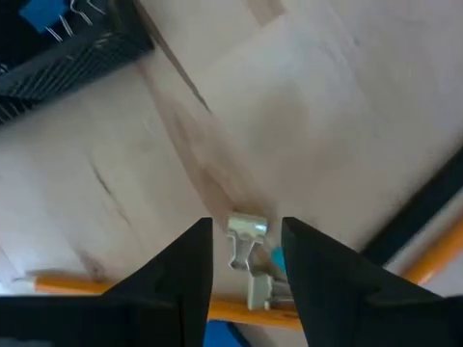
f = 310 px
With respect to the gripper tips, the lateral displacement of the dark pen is 0.079 m to the right.
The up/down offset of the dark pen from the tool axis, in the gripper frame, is 0.015 m up.
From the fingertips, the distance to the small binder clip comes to 0.027 m.
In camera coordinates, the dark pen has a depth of 0.115 m.
